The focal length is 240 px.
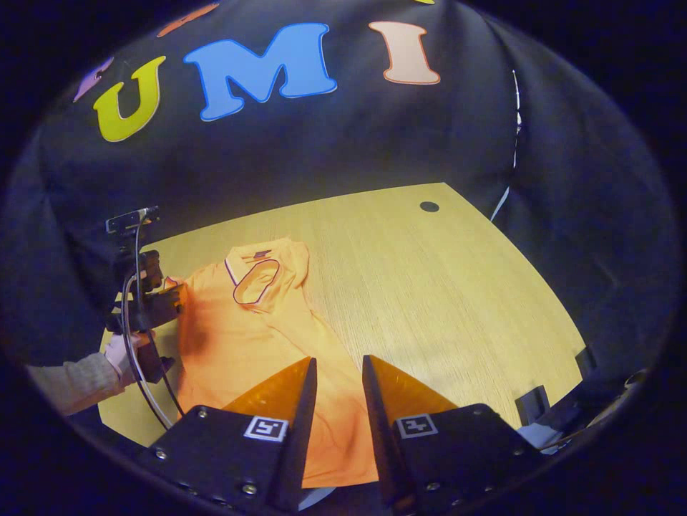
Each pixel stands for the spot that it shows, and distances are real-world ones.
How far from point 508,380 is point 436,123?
2.296ft

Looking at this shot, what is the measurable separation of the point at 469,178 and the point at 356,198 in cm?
40.2

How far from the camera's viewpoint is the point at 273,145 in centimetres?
52.0

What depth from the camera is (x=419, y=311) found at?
0.357 metres

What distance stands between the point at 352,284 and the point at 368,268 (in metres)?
0.053

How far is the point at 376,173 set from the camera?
2.100 ft

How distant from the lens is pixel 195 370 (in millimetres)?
281

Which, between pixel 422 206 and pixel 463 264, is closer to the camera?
pixel 463 264

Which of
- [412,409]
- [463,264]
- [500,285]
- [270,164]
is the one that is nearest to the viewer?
[412,409]

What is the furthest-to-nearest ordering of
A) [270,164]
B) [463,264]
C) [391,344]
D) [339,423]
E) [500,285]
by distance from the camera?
[270,164] > [463,264] > [500,285] > [391,344] > [339,423]

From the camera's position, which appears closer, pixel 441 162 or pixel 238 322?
pixel 238 322

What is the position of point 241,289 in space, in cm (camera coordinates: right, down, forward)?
(-19.6, 6.7, 40.7)

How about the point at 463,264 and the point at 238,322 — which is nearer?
the point at 238,322

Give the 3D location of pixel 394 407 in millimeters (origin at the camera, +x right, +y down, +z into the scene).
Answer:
(23, 75, 80)

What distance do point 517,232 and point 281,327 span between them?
0.764m

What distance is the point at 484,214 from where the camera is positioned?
757 millimetres

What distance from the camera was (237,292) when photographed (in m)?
0.400

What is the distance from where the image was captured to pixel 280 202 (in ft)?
2.163

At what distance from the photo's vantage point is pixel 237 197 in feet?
2.010

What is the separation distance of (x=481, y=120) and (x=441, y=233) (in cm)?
44.7

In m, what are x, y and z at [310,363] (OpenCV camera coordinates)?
(-0.021, 0.077, 0.133)

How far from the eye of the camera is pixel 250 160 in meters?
0.538

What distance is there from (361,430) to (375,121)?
0.731m
